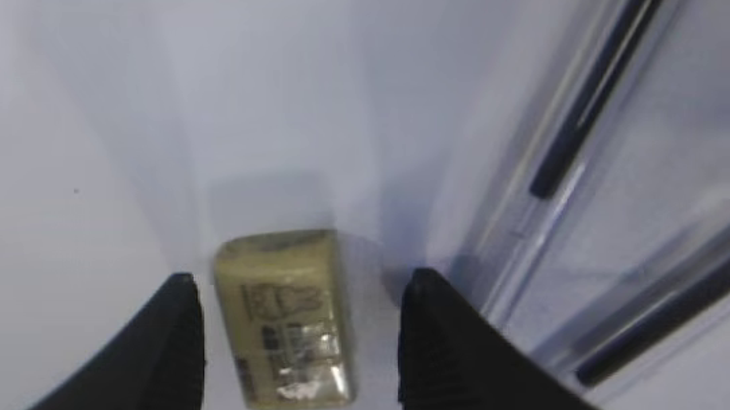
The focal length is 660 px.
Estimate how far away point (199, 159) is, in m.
0.122
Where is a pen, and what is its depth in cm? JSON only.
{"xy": [602, 112], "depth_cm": 10.9}
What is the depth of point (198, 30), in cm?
11.2
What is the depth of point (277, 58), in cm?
11.2
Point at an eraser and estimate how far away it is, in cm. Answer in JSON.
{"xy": [284, 316], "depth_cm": 11.9}
